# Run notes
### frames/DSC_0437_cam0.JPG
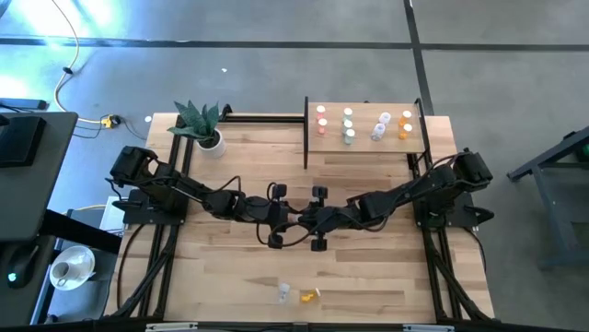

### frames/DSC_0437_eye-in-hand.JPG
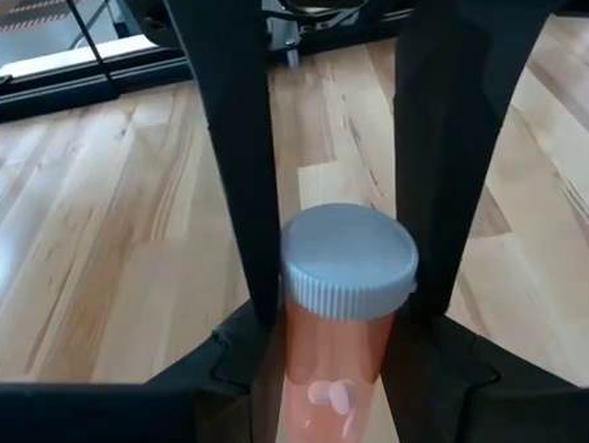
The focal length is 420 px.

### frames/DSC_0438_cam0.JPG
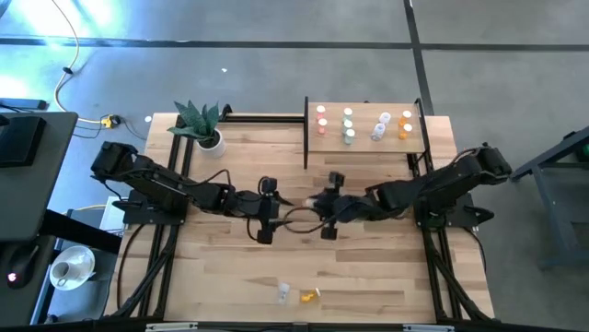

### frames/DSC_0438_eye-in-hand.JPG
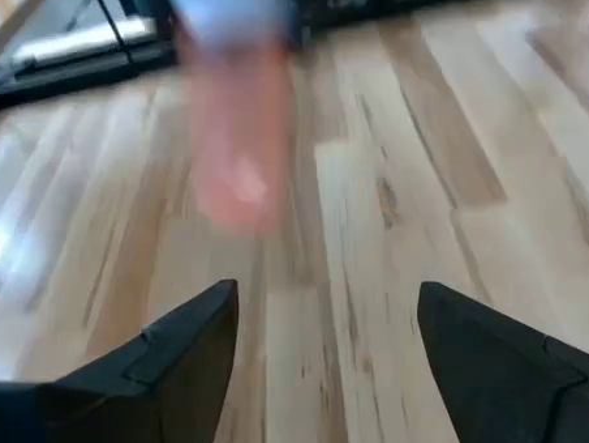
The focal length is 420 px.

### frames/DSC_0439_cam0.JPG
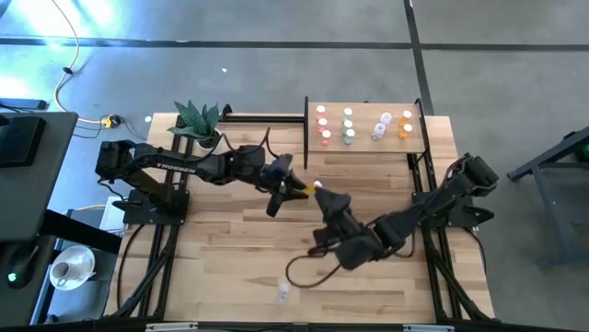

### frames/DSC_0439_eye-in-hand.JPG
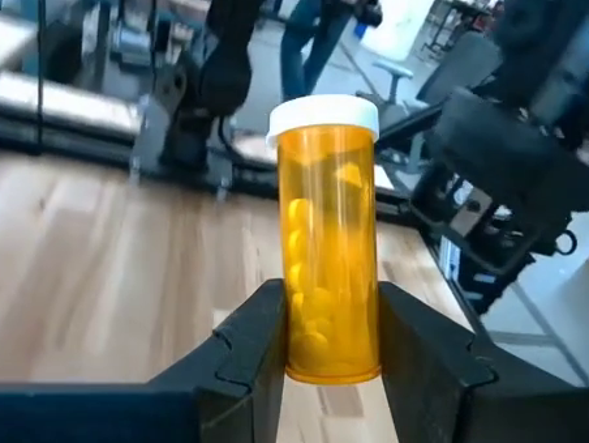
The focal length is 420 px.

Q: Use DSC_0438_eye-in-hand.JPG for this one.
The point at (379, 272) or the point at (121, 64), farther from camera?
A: The point at (121, 64).
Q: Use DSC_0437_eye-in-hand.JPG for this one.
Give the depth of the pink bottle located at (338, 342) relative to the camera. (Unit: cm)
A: 8.3 cm.
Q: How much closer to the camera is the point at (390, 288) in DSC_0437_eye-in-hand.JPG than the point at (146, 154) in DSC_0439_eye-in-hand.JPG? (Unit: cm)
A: 44.7 cm.
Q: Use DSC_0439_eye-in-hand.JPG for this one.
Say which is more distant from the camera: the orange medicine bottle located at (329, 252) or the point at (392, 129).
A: The point at (392, 129).
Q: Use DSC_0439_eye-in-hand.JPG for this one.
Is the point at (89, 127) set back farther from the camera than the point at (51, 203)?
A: Yes.
